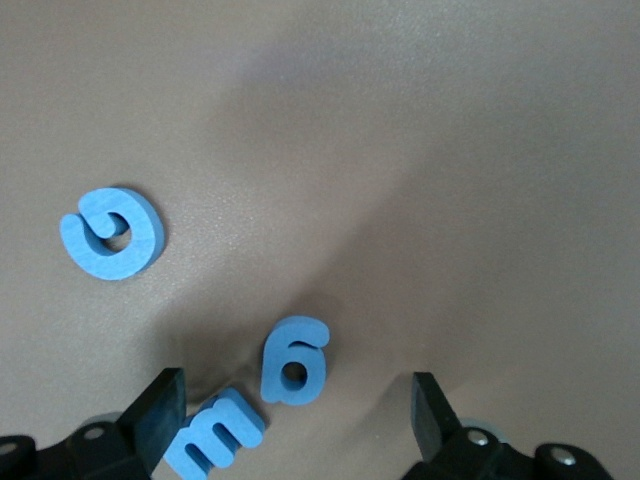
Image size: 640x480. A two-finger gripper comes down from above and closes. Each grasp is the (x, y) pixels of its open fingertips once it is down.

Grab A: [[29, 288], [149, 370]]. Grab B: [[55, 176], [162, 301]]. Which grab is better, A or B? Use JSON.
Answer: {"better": "B", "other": "misses"}

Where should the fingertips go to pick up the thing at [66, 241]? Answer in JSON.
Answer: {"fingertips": [[94, 157], [141, 302]]}

